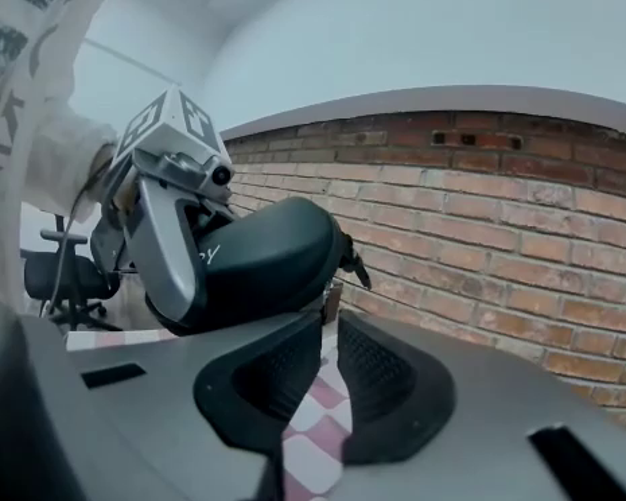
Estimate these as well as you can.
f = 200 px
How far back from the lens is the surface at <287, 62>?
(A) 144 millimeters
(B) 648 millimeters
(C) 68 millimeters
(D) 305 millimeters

B

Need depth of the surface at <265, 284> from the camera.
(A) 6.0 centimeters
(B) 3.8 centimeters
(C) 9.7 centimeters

C

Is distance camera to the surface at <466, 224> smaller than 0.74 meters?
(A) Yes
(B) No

A

